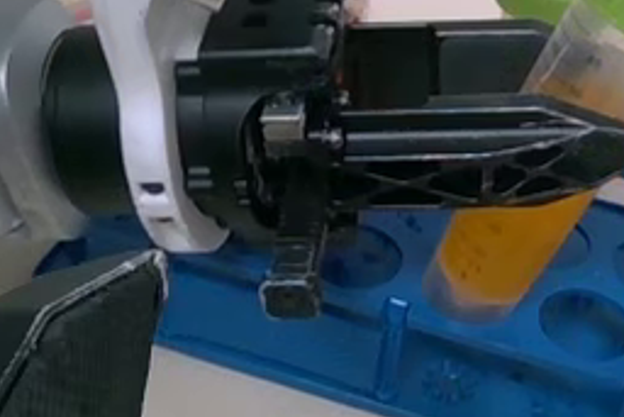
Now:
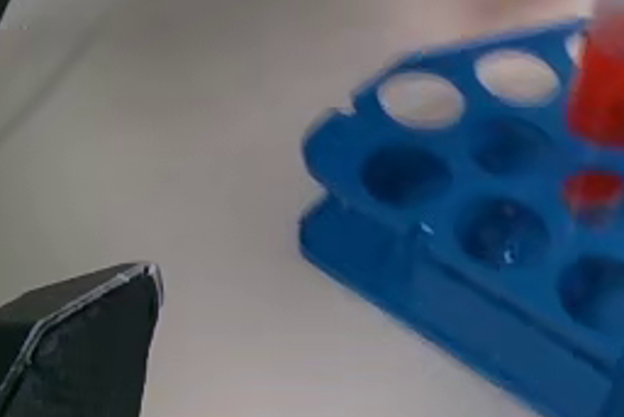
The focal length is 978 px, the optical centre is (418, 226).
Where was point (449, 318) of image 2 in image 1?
[205, 318]
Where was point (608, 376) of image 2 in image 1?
[369, 326]
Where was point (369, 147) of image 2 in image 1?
hidden
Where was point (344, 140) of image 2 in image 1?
hidden
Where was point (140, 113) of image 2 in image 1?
out of view
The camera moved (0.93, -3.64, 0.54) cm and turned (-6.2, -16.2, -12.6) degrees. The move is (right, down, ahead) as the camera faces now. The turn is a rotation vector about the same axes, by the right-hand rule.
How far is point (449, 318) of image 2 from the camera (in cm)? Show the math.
In image 1: (205, 318)
Lens distortion: small
With the camera's turn undone = (205, 318) rotated by (6.2, 16.2, 12.6) degrees = (480, 194)
Parallax in y = 194 − 318 = -124 px
Pixels from centre = 194 − 226 = -32 px
Depth = (focal length × move down − pixels from centre × move ahead) / parallax = (978 × (-3.64) − (-32) × 0.54) / (-124) = (-3559.92 − (-17.28)) / (-124) = -3542.64 / (-124) = 28.6 cm
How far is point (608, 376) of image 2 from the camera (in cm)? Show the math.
In image 1: (369, 326)
Lens distortion: small
With the camera's turn undone = (369, 326) rotated by (6.2, 16.2, 12.6) degrees = (638, 239)
Parallax in y = 239 − 376 = -137 px
Pixels from centre = 239 − 226 = 13 px
Depth = (focal length × move down − pixels from centre × move ahead) / parallax = (978 × (-3.64) − 13 × 0.54) / (-137) = (-3559.92 − 7.02) / (-137) = -3566.94 / (-137) = 26.0 cm
